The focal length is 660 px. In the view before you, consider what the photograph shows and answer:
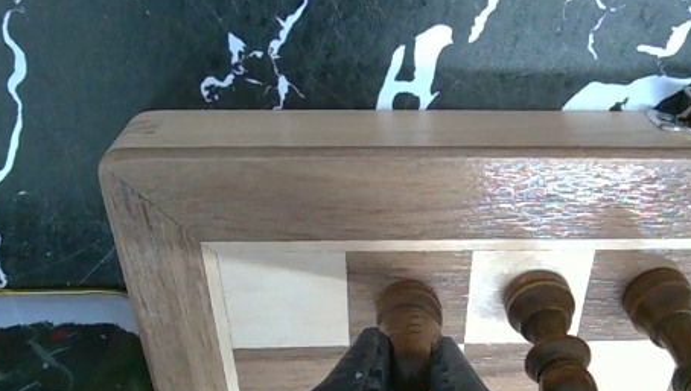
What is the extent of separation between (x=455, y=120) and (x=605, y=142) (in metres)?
0.035

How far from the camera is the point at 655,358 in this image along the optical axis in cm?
17.2

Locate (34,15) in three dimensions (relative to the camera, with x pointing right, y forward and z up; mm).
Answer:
(-69, 160, 40)

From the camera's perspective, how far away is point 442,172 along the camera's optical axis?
0.148 meters

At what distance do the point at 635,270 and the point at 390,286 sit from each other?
0.203ft

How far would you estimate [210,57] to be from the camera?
0.163 metres

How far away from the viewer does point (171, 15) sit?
0.522 ft

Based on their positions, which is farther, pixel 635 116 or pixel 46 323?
pixel 46 323

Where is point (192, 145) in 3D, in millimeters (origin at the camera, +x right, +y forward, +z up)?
(-33, 151, 11)

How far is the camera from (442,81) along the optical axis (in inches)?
6.42

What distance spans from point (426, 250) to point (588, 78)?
5.9cm

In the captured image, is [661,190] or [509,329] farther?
[509,329]

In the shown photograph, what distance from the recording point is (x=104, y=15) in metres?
0.160

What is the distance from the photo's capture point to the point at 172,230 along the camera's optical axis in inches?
6.21

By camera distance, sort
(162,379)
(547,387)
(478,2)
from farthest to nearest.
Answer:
(162,379) → (478,2) → (547,387)

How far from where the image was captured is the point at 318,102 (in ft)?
0.549

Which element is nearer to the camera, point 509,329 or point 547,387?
point 547,387

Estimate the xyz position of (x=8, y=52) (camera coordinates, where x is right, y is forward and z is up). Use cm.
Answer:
(-7.7, 16.5, 3.2)

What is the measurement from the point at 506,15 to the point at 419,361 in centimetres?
8.2

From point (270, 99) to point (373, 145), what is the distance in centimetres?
3.3

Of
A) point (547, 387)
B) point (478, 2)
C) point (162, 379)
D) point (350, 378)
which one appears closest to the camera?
point (350, 378)

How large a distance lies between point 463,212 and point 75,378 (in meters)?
0.104

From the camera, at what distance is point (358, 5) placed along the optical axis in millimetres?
156
